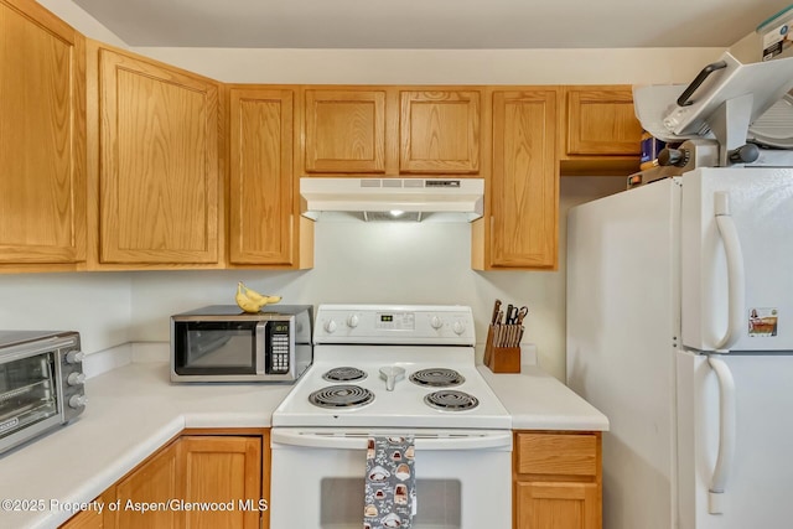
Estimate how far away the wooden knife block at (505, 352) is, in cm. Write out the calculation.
Opposite edges: (503, 324), (503, 373)
Actual span ≈ 24.1 cm
Span in pixels = 373 − 324 = 49 px
Focal length ≈ 360 px
Depth = focal length × actual span ÷ span in pixels = 360 × 24.1 ÷ 49 = 177.1 cm
